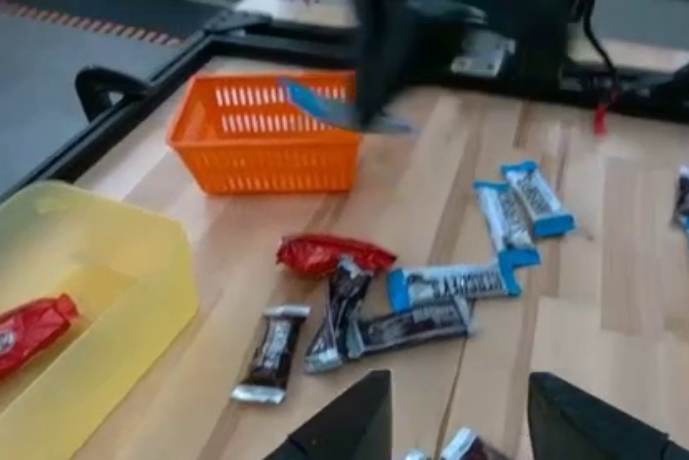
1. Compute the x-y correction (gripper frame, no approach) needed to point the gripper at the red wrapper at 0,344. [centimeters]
26.0 to the left, then 7.9 down
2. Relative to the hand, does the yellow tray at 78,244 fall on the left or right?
left
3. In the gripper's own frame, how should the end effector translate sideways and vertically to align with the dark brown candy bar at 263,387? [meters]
0.101 to the left, then 0.104 down
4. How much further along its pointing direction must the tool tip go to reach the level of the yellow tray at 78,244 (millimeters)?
274
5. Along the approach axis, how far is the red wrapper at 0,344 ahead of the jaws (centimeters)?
19.6
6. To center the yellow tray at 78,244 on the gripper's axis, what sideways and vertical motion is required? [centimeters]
24.9 to the left, then 3.7 down
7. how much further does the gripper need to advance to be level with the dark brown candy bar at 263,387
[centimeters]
19.0
